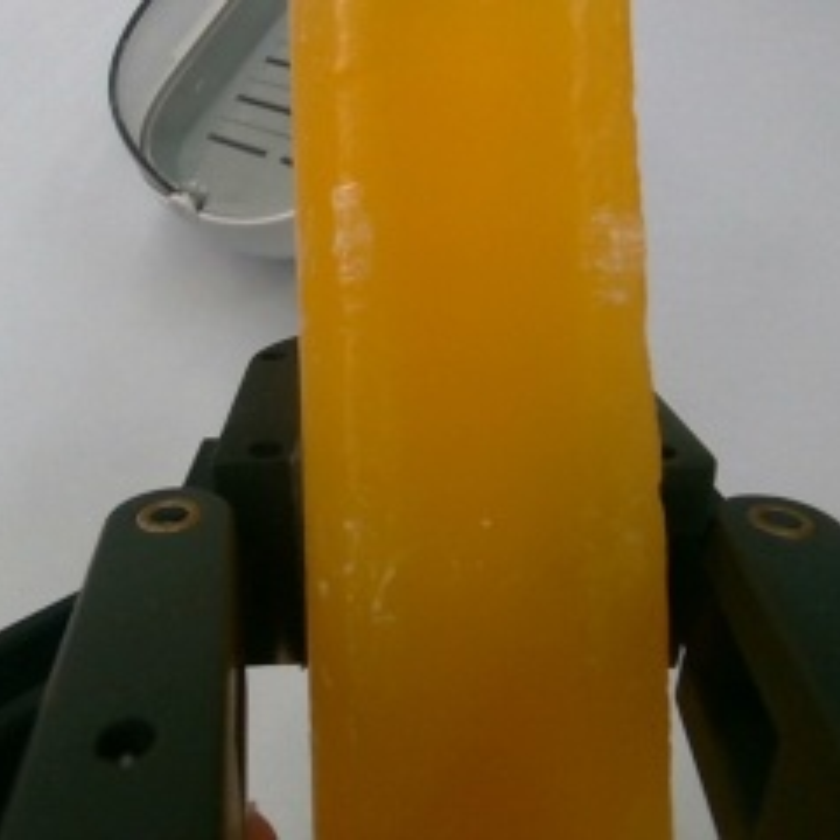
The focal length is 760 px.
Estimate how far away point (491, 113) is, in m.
0.07
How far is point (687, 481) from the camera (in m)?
0.08
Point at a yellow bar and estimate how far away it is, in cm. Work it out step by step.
Location: (481, 442)
Opposite edges: (306, 424), (652, 414)
Span in the image = √((652 − 306)² + (424 − 414)²) = 346 px
Physical span ≈ 3.4 cm
Distance from the camera = focal length × physical span ÷ span in the image = 760 × 3.4 ÷ 346 = 7.5 cm
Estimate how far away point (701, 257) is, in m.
0.24
